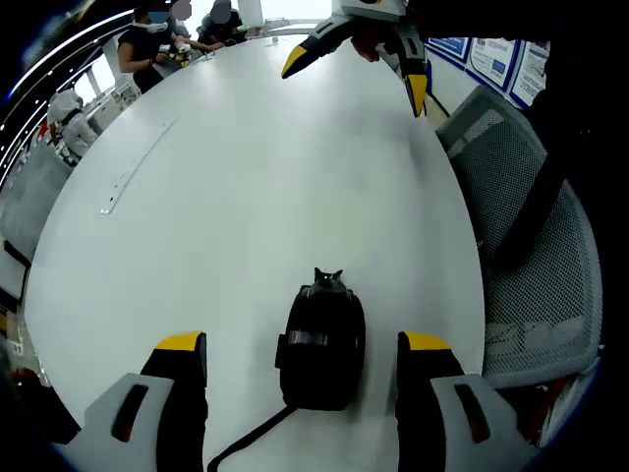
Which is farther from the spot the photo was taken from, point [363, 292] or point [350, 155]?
Point [350, 155]

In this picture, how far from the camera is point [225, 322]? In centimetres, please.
About 17.6 centimetres

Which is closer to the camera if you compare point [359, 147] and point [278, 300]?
Point [278, 300]

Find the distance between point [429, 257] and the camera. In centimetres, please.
About 20.1 centimetres

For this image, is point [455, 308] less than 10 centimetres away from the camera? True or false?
False

